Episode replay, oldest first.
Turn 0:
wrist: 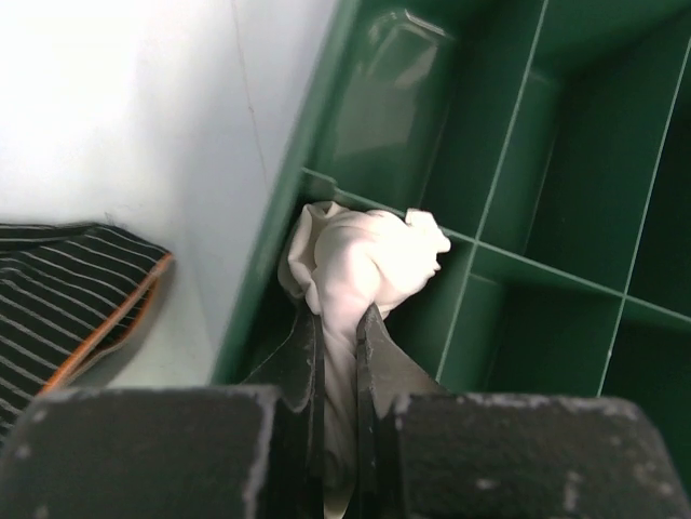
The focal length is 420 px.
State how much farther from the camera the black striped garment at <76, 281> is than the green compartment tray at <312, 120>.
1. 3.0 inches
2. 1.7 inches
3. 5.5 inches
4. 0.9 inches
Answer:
2
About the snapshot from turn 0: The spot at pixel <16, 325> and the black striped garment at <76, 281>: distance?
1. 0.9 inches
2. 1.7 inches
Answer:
1
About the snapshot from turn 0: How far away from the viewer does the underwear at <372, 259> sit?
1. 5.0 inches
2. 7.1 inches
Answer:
1
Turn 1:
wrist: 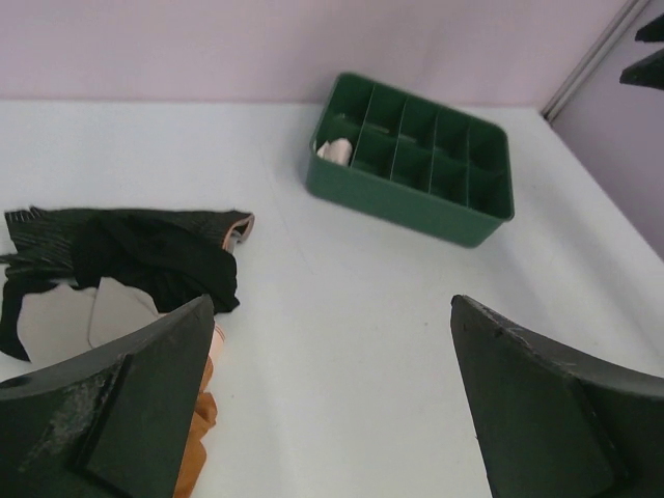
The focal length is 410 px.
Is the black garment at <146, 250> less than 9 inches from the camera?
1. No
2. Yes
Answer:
1
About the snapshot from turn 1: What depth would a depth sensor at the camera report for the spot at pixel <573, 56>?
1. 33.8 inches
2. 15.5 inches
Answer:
1
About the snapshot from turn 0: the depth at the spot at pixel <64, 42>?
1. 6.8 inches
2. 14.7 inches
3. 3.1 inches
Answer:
1
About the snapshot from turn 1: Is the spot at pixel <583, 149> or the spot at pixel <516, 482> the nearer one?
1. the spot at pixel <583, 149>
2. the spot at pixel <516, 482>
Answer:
2
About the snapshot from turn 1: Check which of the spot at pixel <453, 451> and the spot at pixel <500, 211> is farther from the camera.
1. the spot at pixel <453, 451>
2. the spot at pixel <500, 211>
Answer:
2
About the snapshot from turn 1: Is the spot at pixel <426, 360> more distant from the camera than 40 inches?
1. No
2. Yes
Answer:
1
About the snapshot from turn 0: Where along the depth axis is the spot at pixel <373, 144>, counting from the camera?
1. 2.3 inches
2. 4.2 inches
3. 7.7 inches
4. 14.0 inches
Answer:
3
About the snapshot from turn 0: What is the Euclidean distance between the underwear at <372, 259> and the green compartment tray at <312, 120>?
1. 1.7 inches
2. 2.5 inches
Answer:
1
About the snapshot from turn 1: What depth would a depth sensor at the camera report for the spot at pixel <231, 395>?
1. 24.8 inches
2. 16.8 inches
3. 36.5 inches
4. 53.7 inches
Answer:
2
